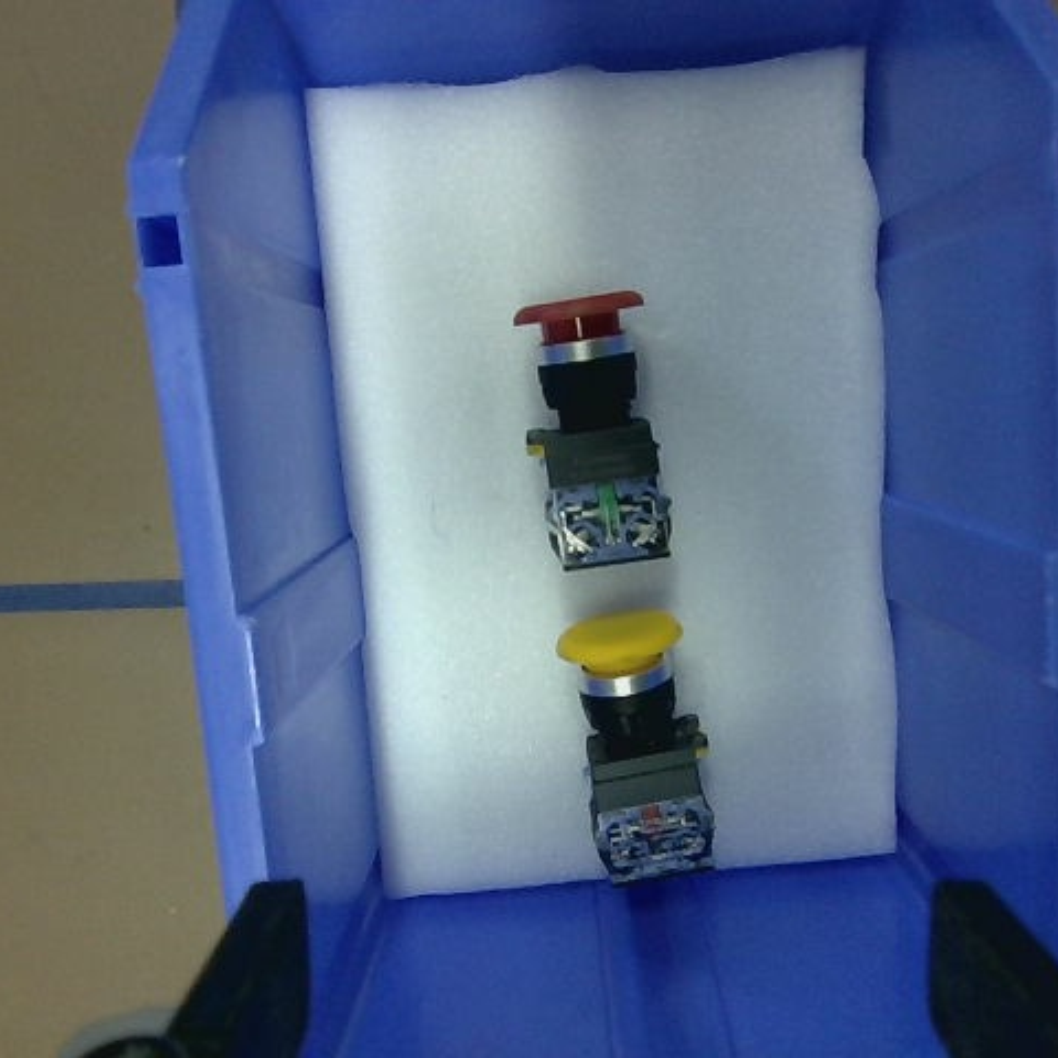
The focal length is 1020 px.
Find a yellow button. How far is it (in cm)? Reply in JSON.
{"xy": [618, 644], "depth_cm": 30.1}
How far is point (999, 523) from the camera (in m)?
0.245
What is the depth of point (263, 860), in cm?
23.2
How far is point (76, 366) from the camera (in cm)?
35.1
